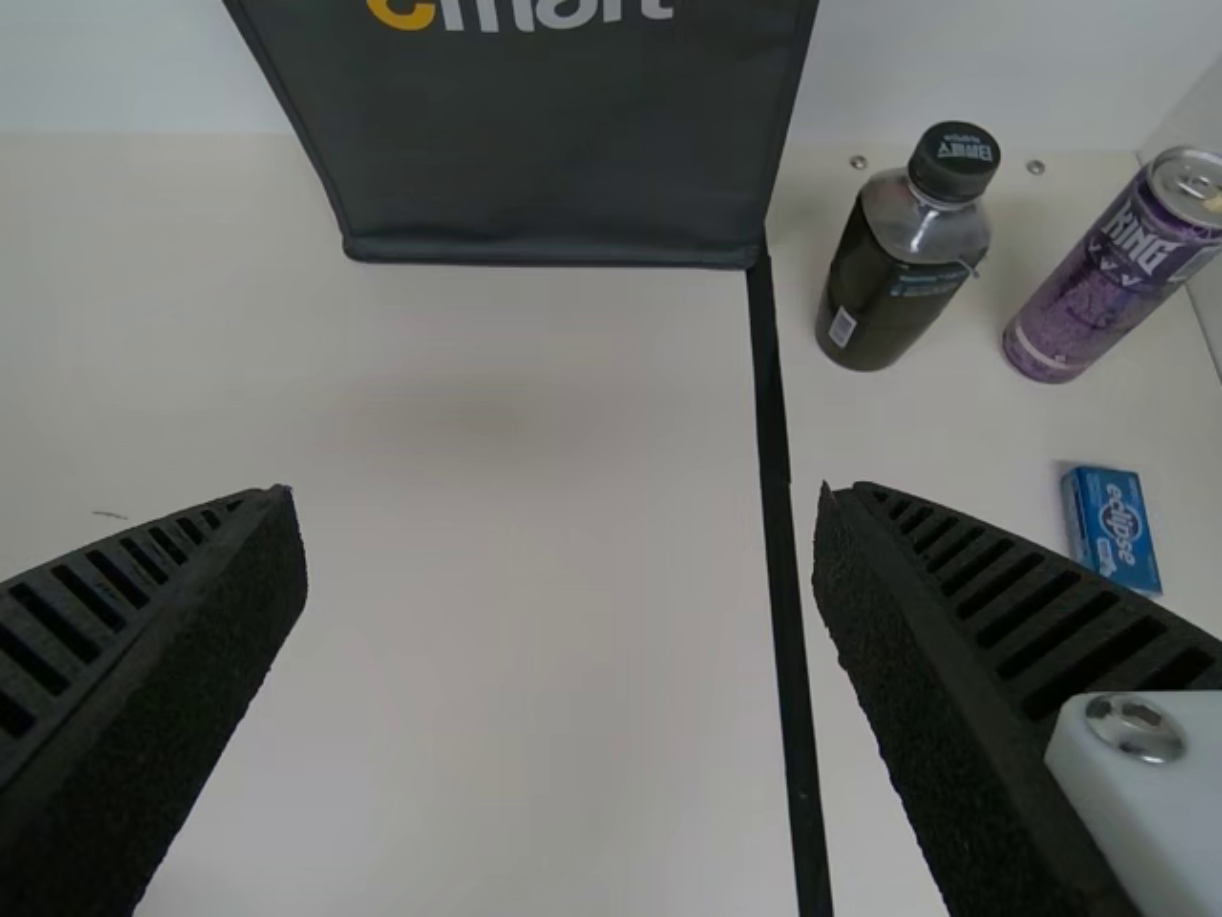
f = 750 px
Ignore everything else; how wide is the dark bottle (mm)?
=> 74
